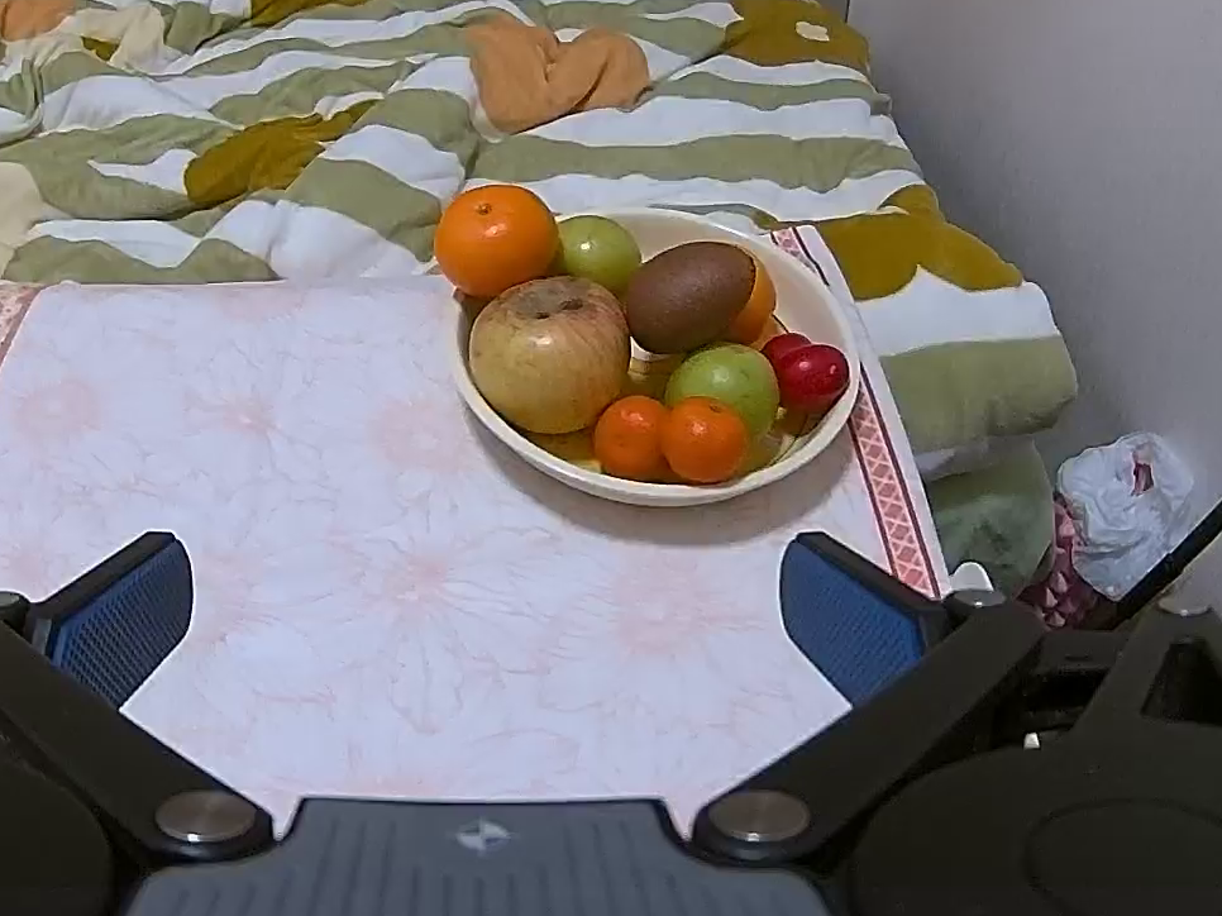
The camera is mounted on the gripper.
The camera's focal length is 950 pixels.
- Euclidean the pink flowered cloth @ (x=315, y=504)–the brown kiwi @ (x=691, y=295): 19.0 centimetres
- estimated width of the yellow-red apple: 7.1 centimetres
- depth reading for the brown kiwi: 40.6 centimetres
